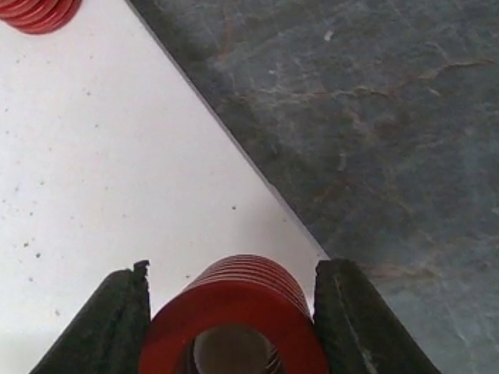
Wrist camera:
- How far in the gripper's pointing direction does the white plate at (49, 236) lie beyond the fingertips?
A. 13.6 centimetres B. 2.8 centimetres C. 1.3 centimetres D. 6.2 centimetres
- D
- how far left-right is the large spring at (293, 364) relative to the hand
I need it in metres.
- 0.010 metres right
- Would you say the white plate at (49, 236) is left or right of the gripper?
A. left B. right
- A
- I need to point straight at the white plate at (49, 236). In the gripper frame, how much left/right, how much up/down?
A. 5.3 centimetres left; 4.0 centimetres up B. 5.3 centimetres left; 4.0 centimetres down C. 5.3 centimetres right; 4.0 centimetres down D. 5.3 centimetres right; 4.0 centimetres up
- B
